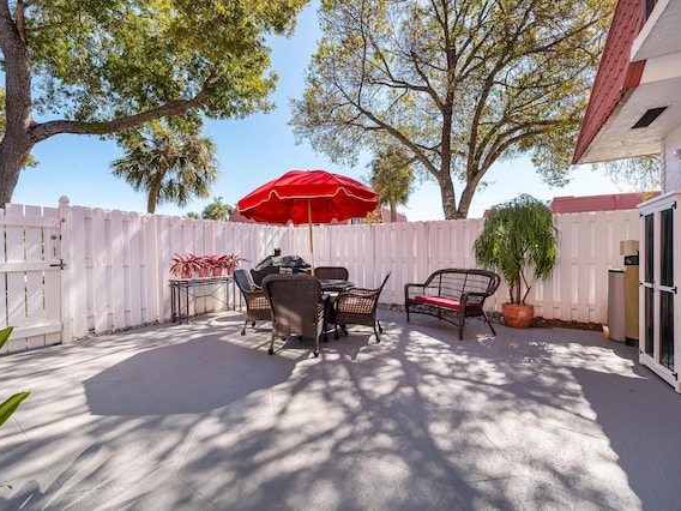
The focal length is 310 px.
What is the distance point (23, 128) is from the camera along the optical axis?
17.8 feet

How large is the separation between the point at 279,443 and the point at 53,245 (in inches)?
167

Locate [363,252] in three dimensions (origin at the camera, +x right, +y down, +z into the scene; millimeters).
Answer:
(549, -75, 7343)

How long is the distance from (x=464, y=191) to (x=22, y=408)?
9859 mm

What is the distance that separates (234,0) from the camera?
17.6ft

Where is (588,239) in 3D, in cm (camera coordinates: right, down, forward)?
(400, -26, 508)

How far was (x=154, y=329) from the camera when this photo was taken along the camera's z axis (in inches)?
192

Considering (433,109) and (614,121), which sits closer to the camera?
(614,121)

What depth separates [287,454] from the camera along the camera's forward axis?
189 centimetres

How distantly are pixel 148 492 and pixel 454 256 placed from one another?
5.74 m

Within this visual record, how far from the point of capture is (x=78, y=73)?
676 cm

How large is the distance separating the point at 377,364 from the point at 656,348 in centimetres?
277

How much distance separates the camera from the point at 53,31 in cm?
636

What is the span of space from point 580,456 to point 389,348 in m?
2.20

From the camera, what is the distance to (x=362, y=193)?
4056 millimetres

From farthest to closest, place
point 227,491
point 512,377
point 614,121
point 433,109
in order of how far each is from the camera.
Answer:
point 433,109 → point 614,121 → point 512,377 → point 227,491

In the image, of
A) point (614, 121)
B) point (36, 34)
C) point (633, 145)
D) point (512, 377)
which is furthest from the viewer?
point (36, 34)

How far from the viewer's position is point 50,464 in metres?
1.76

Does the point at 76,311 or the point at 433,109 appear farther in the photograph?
the point at 433,109

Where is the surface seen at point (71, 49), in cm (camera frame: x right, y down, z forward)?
(-597, -456, 664)

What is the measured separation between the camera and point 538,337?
14.8ft

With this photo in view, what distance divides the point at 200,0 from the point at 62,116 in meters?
4.91

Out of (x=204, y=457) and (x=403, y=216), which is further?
(x=403, y=216)
